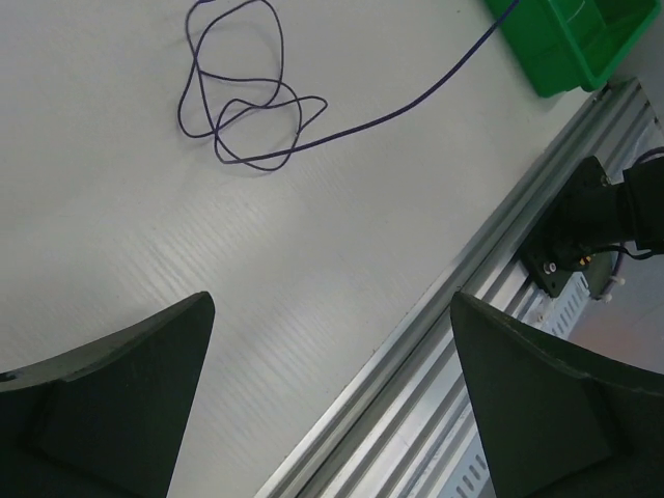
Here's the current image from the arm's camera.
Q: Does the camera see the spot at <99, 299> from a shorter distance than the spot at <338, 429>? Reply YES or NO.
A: YES
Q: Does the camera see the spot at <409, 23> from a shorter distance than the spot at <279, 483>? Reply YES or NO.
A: NO
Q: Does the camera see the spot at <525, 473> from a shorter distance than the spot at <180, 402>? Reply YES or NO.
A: YES
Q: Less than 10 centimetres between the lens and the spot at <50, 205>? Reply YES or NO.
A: NO
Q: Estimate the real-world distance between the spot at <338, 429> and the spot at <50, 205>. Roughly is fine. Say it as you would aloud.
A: twenty-four centimetres
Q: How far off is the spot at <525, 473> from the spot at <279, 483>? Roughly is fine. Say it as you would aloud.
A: twenty-three centimetres
